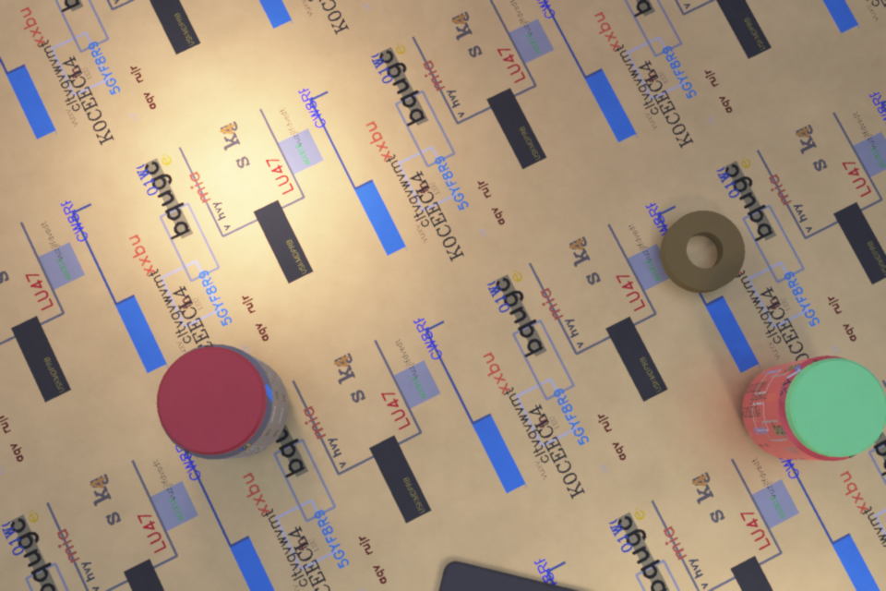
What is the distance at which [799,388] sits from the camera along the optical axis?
88.7 centimetres

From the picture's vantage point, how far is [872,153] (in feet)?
3.418

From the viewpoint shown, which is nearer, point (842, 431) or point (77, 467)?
point (842, 431)

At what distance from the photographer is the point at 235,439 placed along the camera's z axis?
85.0 centimetres

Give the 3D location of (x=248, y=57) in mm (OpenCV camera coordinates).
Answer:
(-173, -212, 1036)

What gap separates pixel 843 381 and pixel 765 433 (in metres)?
0.090

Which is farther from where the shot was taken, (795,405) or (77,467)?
(77,467)

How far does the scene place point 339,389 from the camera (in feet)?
3.284

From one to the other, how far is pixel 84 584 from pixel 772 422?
58.2 centimetres

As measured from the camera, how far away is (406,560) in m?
0.984

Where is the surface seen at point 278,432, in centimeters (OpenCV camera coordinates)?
(-13.7, 11.4, 96.8)

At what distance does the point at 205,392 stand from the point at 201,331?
0.159 metres

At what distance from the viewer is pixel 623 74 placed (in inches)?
41.12

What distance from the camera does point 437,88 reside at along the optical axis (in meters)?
1.038

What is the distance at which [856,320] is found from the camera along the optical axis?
1022mm

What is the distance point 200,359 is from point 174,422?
4.9 cm

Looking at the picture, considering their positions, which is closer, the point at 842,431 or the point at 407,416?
the point at 842,431

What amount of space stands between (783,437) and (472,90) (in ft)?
1.315

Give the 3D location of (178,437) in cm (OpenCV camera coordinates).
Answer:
(-19.3, 10.4, 84.9)

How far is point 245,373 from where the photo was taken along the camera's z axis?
857 mm

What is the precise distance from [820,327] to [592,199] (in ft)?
0.752
